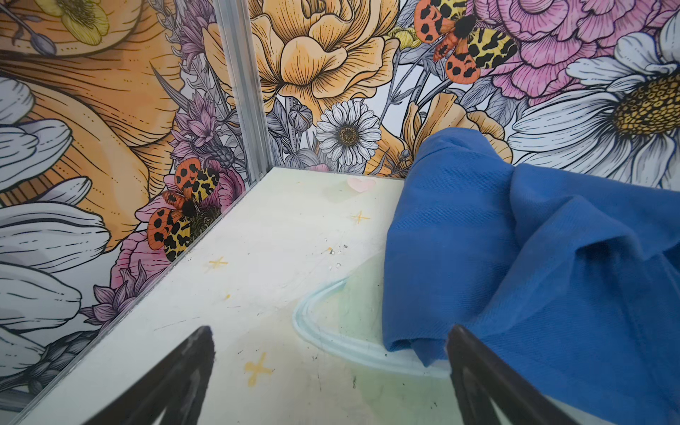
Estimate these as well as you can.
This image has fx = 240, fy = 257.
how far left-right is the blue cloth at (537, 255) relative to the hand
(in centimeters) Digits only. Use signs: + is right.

12.2

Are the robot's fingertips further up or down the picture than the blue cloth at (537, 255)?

down

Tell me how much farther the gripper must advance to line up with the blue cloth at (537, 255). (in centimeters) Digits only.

5.0

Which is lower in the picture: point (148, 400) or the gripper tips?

point (148, 400)

